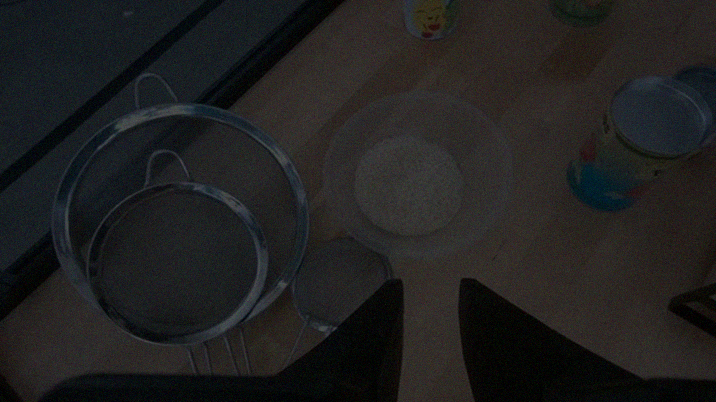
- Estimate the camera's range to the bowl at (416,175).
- I'd estimate 36.7 centimeters.
